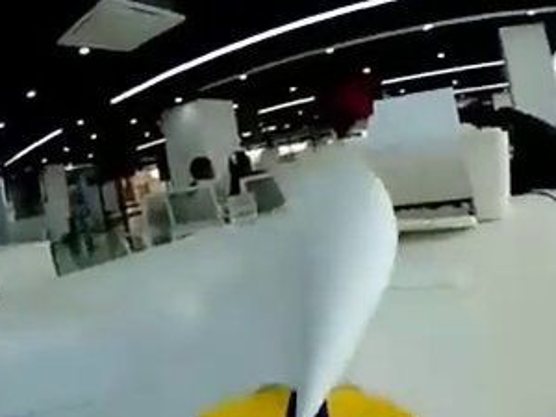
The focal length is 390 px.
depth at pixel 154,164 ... 17.2ft
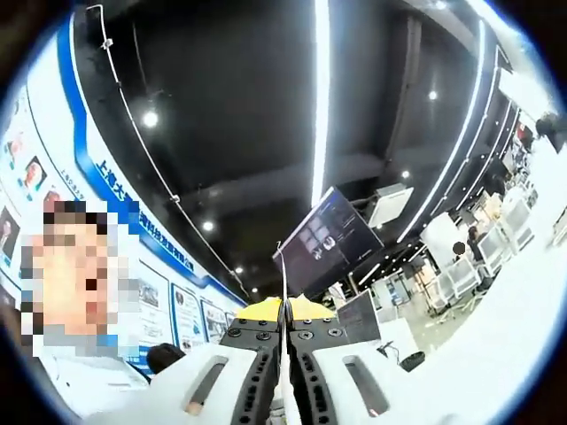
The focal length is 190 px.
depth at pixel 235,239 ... 10.4ft
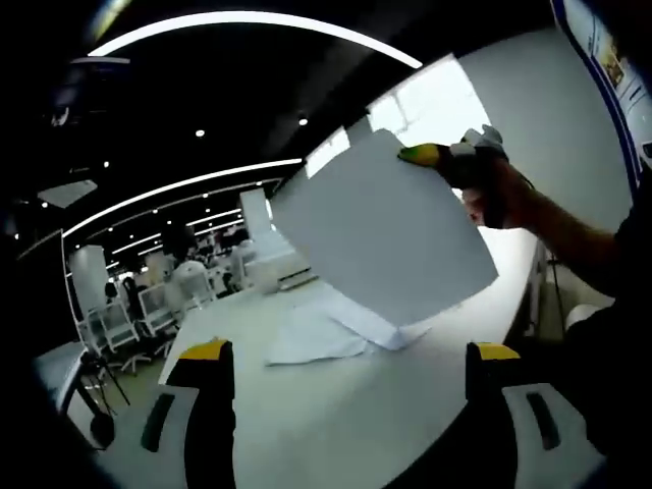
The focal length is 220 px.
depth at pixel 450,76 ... 5.7ft
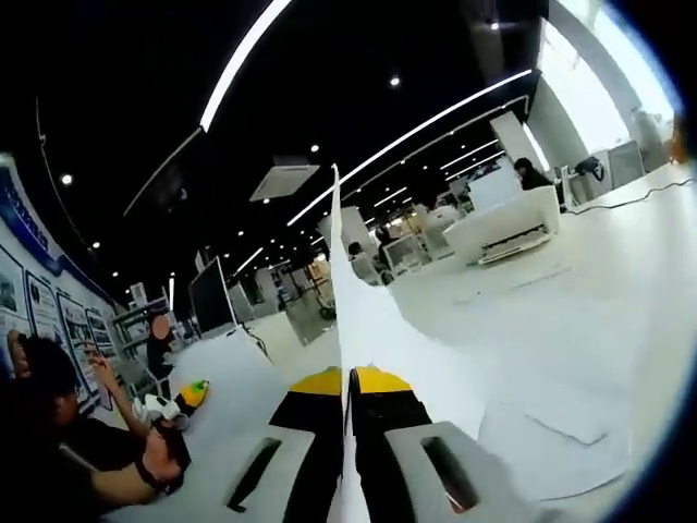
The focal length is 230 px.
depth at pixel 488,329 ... 1.0ft
